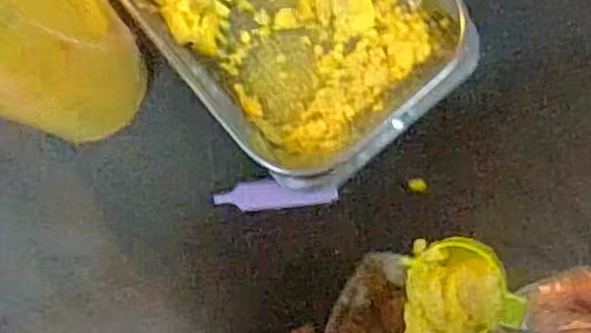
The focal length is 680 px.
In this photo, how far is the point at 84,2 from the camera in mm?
456

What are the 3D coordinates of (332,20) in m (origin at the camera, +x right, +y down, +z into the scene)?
(0.032, -0.126, 0.583)

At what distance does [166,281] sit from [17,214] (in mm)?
136

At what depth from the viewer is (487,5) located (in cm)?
58.6

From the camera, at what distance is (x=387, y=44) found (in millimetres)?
575

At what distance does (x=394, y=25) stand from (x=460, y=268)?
0.26m

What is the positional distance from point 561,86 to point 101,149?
39.4 cm

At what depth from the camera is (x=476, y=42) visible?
557 millimetres

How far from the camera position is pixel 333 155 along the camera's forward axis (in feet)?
1.77

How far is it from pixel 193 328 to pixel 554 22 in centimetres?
40.1

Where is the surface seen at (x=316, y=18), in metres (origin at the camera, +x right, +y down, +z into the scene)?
(0.018, -0.128, 0.583)

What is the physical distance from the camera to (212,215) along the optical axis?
0.57 m

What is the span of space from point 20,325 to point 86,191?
0.12 metres

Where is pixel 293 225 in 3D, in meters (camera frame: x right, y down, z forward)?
(-0.002, 0.049, 0.581)

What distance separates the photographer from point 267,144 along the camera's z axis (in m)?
0.54

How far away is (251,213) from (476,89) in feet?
0.73

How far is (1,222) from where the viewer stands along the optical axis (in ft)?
1.88

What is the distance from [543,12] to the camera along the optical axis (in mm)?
582
